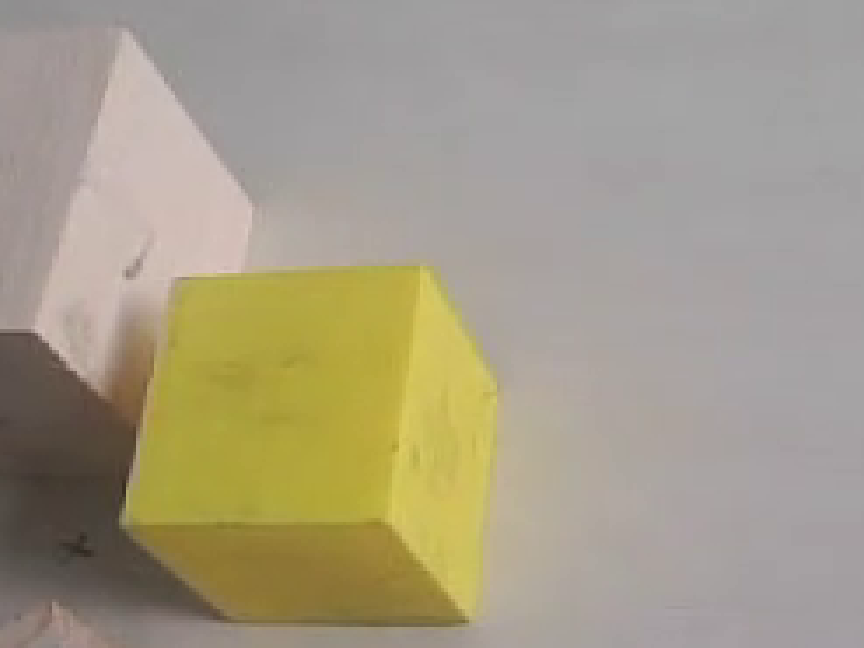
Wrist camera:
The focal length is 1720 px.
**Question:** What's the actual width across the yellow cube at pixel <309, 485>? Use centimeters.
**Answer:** 8.0 cm.

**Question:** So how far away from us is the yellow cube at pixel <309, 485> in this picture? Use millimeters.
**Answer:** 344 mm.

